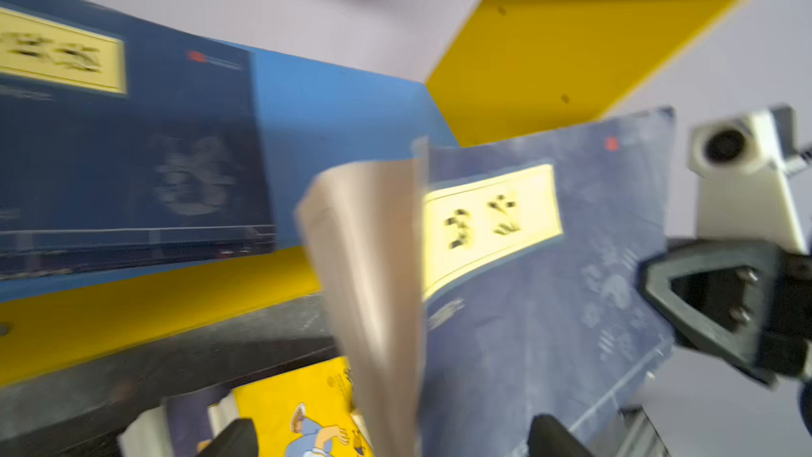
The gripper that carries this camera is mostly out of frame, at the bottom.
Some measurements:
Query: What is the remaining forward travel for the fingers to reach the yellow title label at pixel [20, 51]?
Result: 13 cm
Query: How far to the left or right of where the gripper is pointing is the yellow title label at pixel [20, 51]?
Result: left by 18 cm
